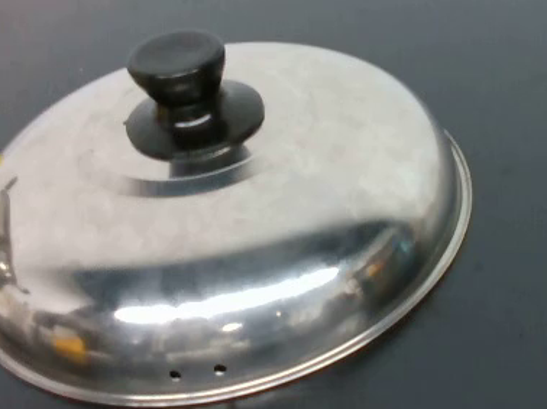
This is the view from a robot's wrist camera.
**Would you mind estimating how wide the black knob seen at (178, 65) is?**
3 cm

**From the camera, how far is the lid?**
29 cm

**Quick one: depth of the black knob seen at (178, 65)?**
30 cm

